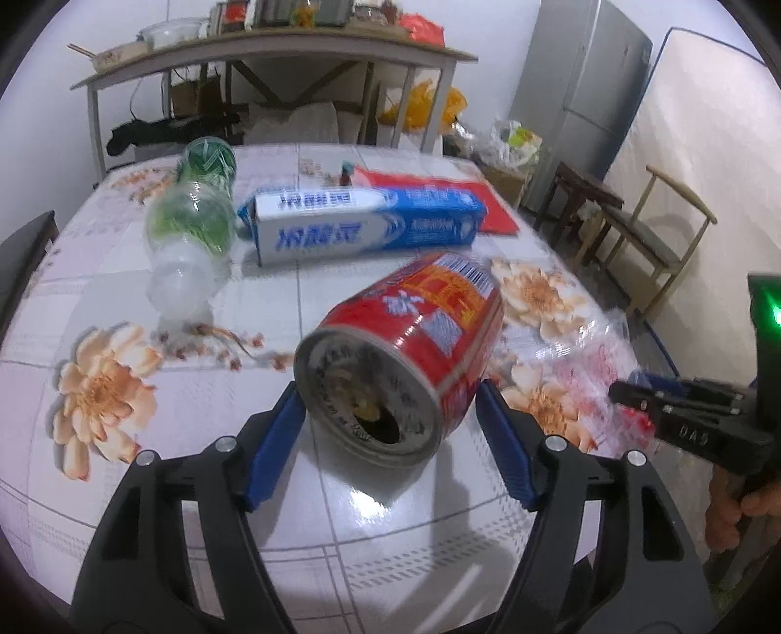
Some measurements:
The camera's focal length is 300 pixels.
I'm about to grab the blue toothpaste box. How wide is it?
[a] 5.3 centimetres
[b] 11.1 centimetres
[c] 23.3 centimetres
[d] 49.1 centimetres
[a]

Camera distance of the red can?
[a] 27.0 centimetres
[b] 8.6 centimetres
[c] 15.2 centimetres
[b]

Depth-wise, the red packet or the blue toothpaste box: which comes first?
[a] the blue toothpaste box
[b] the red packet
[a]

